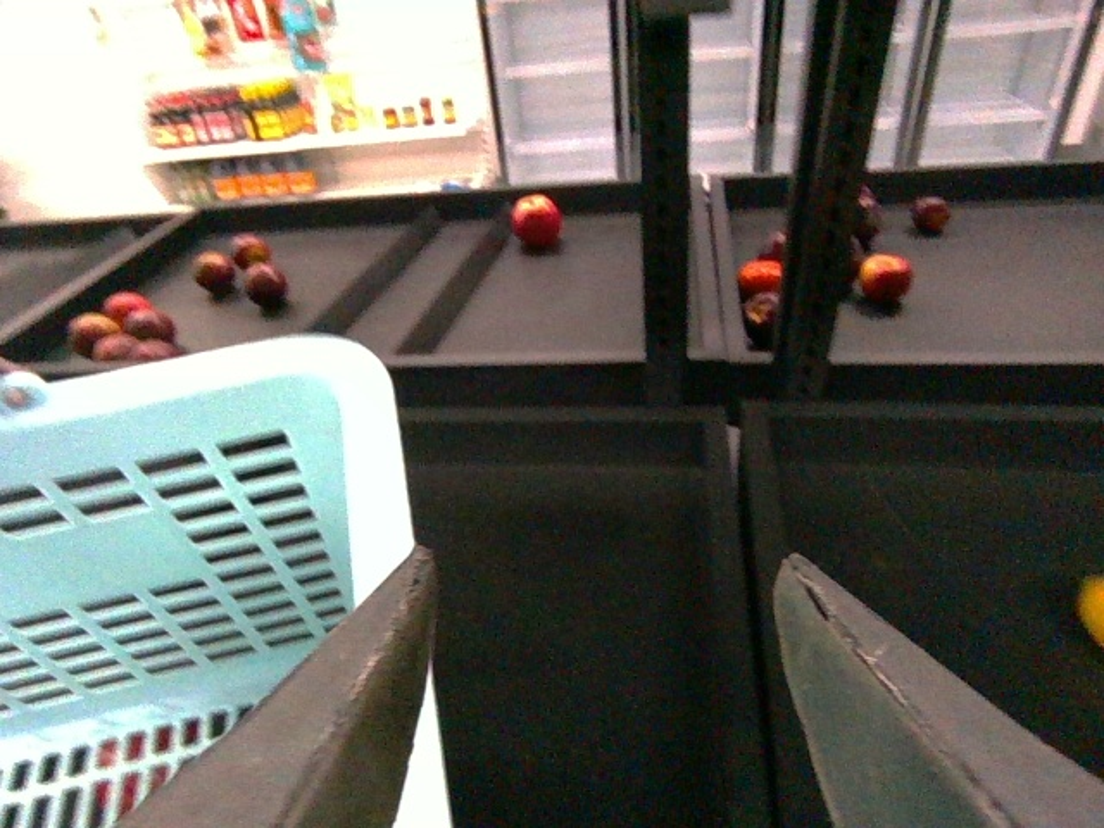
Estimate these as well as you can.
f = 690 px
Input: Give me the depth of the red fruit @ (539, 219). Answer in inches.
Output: about 54 inches
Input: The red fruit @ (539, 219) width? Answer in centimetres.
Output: about 10 centimetres
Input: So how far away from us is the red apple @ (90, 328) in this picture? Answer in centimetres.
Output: about 116 centimetres
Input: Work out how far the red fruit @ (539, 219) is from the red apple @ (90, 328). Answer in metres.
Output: about 0.83 metres
